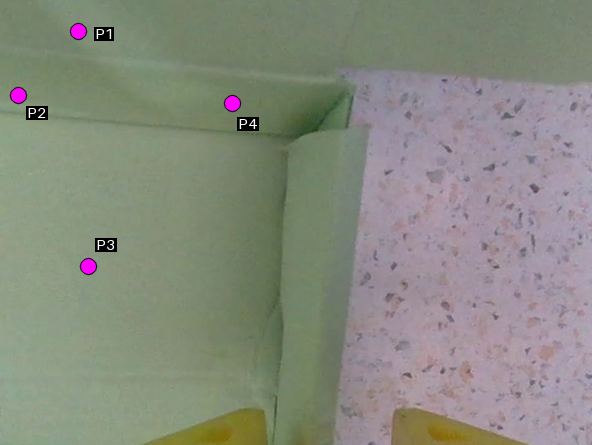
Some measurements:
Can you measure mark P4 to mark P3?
4.7 cm

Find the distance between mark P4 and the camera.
10.6 cm

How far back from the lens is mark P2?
10.4 cm

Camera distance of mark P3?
11.3 cm

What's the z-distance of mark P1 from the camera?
10.4 cm

